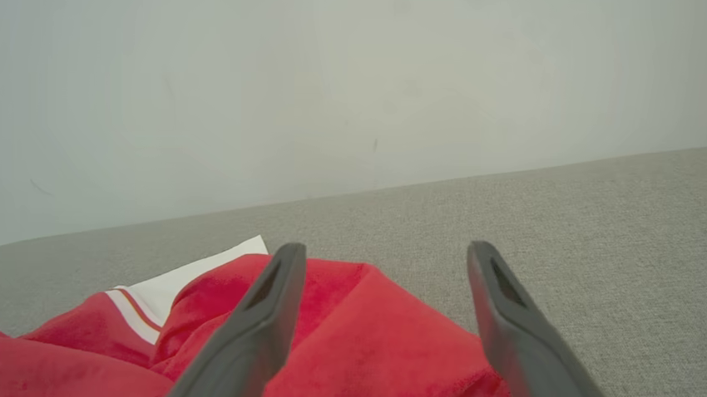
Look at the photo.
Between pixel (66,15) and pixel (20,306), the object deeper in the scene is pixel (66,15).
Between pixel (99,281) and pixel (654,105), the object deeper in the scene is pixel (654,105).
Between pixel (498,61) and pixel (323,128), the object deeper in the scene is pixel (323,128).
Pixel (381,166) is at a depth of 57.1 cm.
